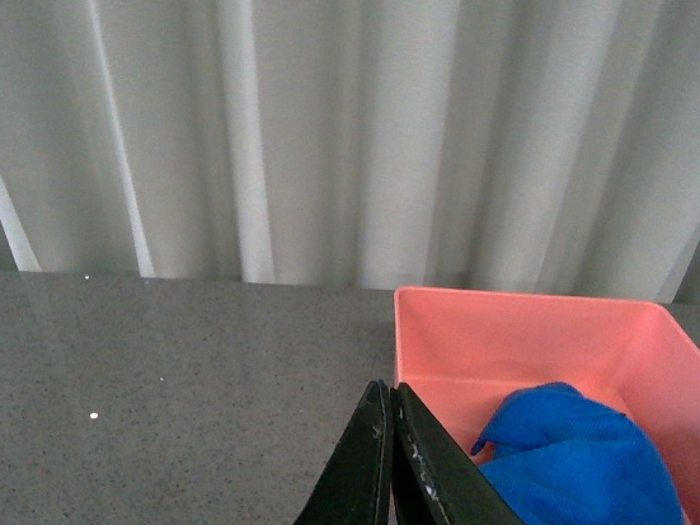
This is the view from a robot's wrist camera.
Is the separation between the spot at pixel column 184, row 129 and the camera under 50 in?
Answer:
Yes.
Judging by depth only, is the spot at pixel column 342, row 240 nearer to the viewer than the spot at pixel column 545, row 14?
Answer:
No.
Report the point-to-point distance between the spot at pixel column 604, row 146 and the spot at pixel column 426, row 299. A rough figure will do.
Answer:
11 in.
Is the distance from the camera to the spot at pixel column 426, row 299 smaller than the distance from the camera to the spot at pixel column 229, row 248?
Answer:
Yes.
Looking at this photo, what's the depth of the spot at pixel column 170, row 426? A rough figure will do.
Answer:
18 in.
